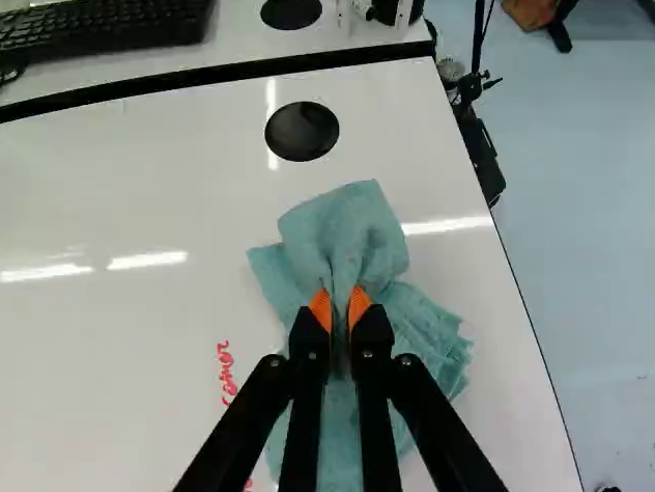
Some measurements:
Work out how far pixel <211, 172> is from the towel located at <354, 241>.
Looks like 220mm.
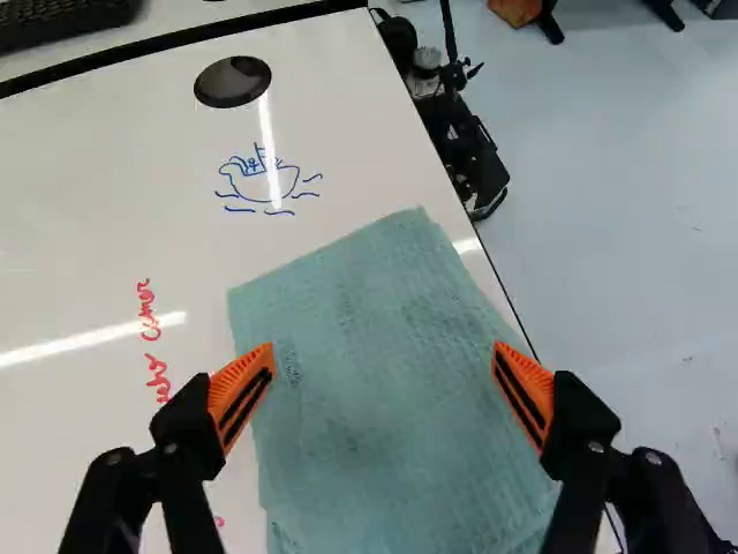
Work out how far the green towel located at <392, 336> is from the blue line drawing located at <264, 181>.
Looks like 195mm.
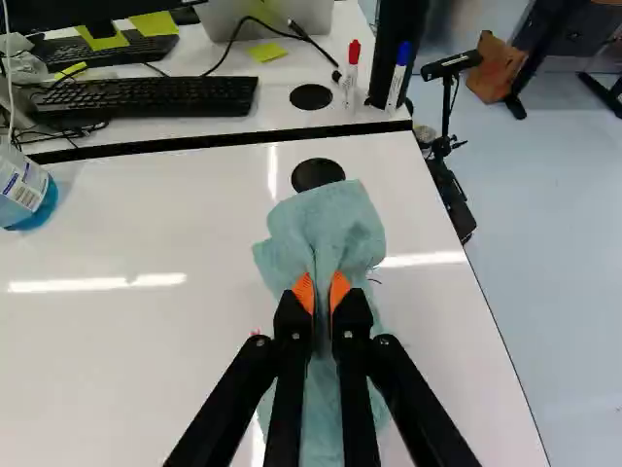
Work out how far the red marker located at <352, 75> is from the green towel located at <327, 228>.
Looks like 353mm.
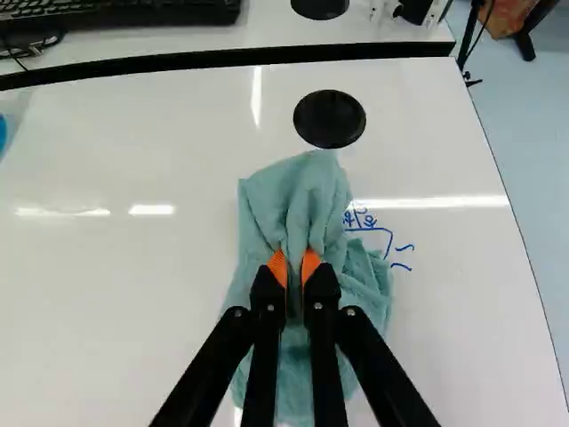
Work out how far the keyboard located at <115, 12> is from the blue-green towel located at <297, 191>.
Looks like 404mm.
